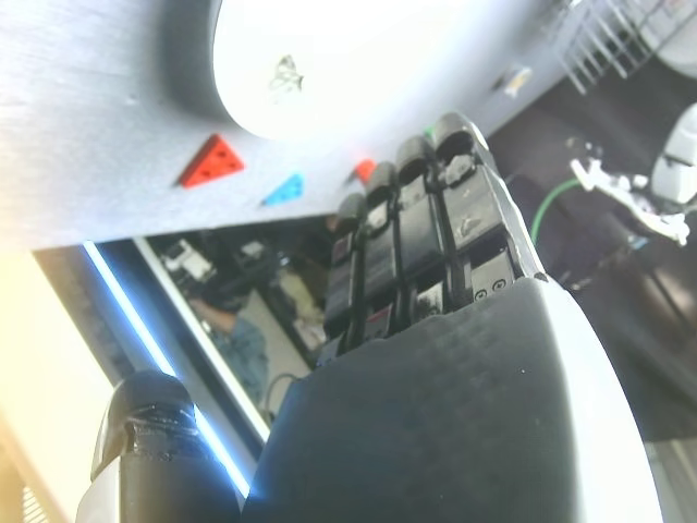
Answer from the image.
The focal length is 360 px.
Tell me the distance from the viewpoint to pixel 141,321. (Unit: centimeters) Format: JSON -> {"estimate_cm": 52.6}
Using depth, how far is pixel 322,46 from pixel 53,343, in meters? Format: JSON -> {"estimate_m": 0.490}
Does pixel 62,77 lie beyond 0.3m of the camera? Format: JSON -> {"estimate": false}
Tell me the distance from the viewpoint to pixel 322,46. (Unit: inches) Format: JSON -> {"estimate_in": 9.7}
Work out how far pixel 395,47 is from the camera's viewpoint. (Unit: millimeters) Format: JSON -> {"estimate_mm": 300}
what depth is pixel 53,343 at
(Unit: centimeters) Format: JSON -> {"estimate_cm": 45.1}
